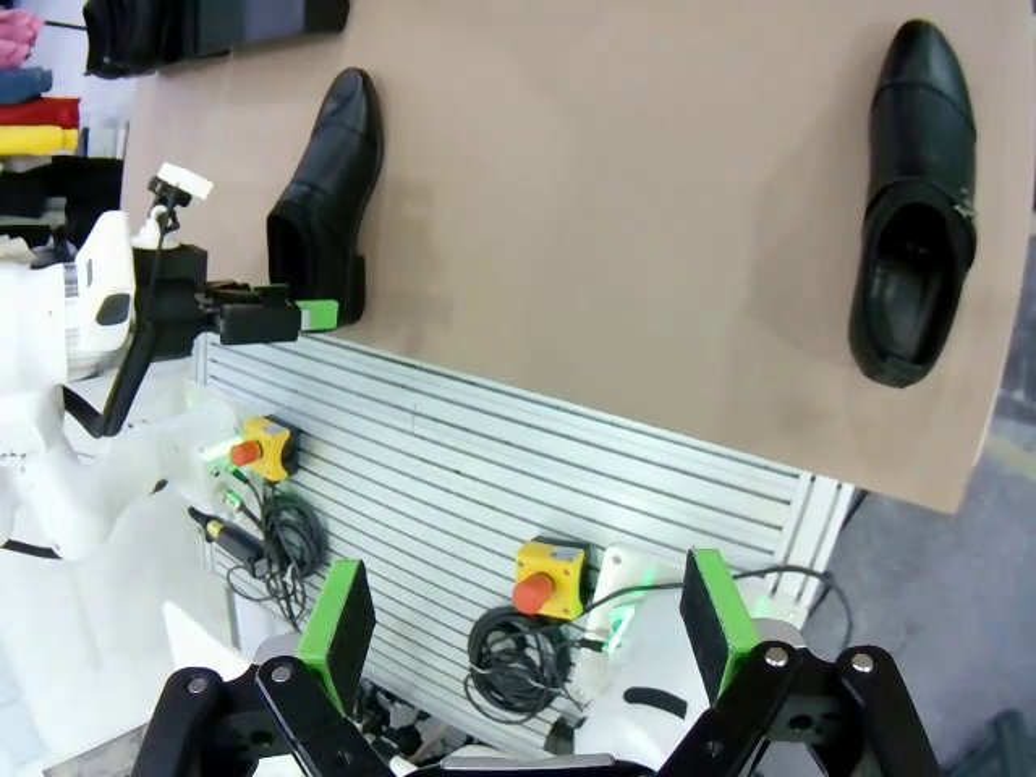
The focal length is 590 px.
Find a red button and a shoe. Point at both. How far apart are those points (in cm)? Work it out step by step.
Red button: pixel (534, 591), depth ≈ 61.7 cm
Shoe: pixel (918, 222), depth ≈ 30.4 cm
Gap in the image plane ≈ 40.1 cm
Depth gap = 61.7 - 30.4 = 31.3 cm
Total distance = √(gap in the image plane² + depth gap²) = √(40.1² + 31.3²) = 50.9 cm
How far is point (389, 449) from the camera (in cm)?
79.7
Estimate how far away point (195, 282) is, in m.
0.375
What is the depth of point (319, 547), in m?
0.888
